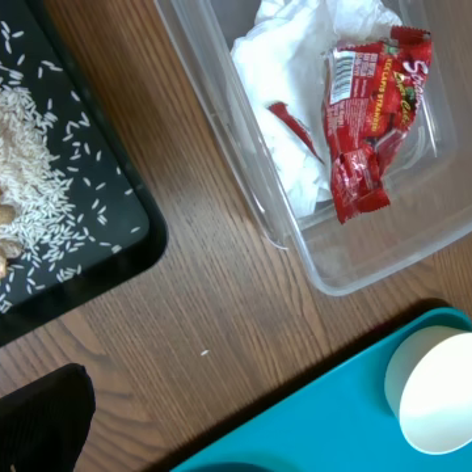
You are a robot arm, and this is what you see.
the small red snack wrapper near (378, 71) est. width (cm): 6.0
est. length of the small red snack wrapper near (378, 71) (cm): 11.2
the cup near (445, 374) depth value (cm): 37.9
